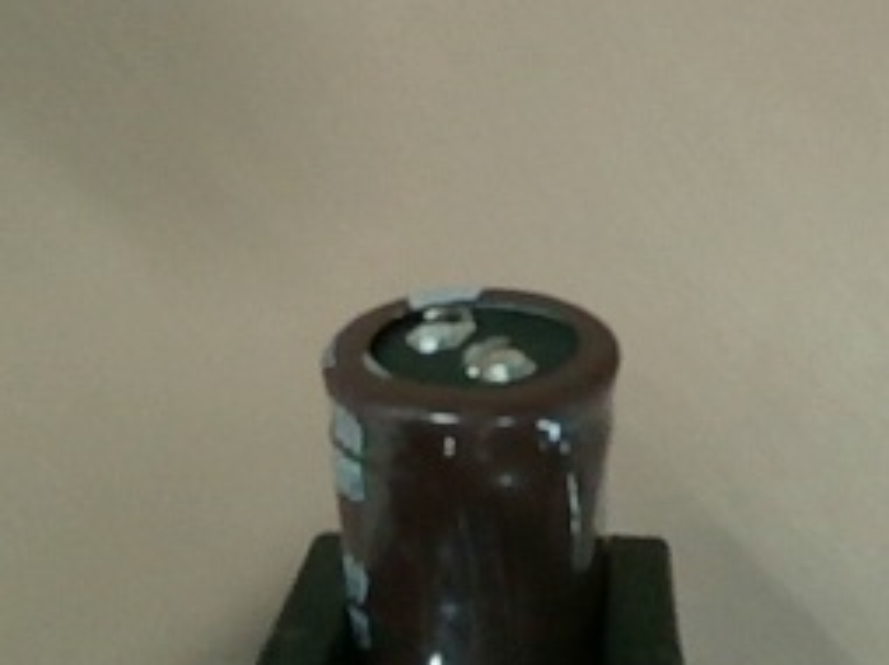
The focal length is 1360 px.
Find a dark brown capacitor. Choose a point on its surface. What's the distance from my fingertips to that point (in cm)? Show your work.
Where the fingertips would meet: at (486, 664), depth ≈ 16.4 cm
Dark brown capacitor: at (470, 397), depth ≈ 12.9 cm
Forward = object depth - fingertip depth = 12.9 - 16.4 = -3.5 cm
Right of the fingertips ≈ 0.1 cm
Down from the fingertips ≈ -3.9 cm
Straight-line distance = sqrt(forward^2 + right^2 + down^2) = sqrt((-3.5)^2 + 0.1^2 + (-3.9)^2) = 5.2 cm
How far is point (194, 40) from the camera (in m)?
0.289
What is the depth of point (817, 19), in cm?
30.1
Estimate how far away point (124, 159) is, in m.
0.290
